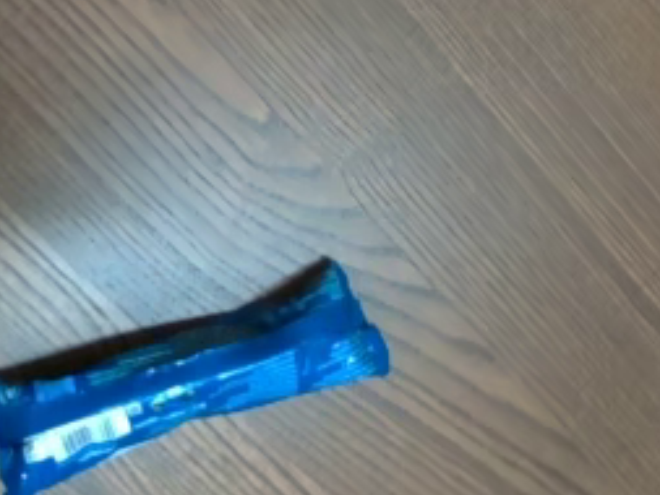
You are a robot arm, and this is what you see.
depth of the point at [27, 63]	14.7 in
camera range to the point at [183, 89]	15.8 in
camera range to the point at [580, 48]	19.0 in
